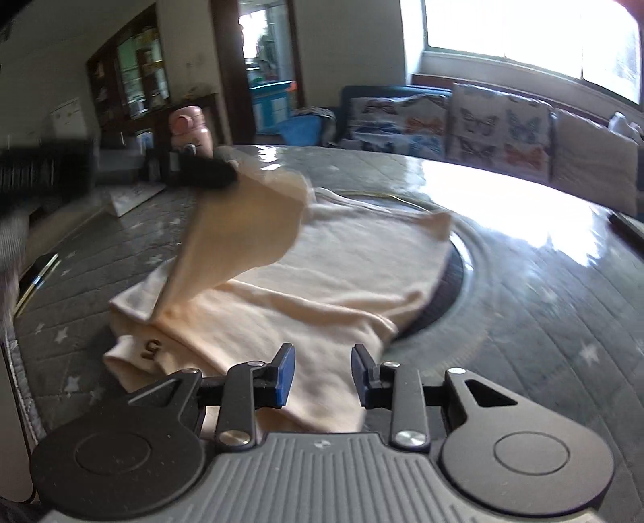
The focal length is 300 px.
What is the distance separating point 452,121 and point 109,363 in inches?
65.61

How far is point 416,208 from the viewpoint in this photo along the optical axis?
14.59 inches

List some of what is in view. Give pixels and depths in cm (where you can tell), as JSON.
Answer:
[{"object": "dark round inset", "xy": [453, 278], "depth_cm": 26.5}, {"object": "cushioned sofa", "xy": [483, 125], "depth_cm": 124.1}, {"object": "grey star-patterned table", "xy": [543, 322], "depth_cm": 20.8}, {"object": "pink bottle", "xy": [189, 129], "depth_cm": 48.2}, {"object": "phone", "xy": [38, 274]}, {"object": "cream garment", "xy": [322, 274], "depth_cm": 28.3}]

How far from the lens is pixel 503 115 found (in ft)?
3.836

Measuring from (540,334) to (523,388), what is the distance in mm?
59

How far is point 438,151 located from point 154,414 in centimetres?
158.8

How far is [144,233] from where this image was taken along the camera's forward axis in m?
0.390

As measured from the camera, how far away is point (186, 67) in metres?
2.066

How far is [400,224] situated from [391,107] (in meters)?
1.436

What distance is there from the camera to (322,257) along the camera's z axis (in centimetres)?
30.2

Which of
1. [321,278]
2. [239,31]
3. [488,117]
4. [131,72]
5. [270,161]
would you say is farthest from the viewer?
[131,72]

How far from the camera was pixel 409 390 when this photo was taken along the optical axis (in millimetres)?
76

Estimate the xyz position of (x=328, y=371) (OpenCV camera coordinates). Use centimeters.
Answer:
(0.3, 5.6, 17.4)

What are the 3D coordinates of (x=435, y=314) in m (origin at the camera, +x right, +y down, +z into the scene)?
(0.093, 0.029, 0.234)

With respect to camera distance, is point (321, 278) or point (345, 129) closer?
point (321, 278)

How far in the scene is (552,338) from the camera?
0.194m

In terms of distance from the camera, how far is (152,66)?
7.423ft

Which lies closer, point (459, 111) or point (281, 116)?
point (459, 111)
